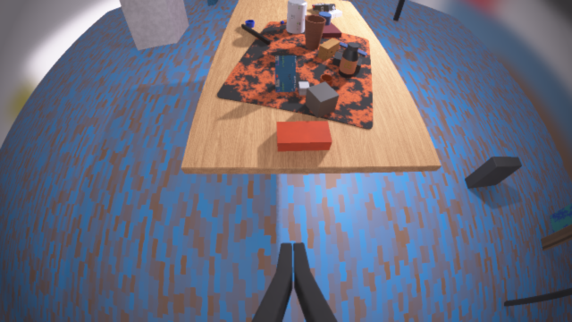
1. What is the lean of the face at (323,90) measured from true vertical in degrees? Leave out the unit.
90
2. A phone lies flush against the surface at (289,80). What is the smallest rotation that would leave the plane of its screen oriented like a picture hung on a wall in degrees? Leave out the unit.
20
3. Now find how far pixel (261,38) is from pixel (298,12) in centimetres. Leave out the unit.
15.2
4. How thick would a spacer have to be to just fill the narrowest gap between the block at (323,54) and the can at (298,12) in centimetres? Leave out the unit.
13.4
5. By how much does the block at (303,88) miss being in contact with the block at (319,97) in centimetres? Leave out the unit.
2.2
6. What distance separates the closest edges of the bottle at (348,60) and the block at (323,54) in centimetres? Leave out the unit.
5.5
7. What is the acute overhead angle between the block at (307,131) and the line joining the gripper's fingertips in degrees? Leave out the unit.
3
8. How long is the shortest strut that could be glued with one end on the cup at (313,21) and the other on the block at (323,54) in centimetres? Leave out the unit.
2.5
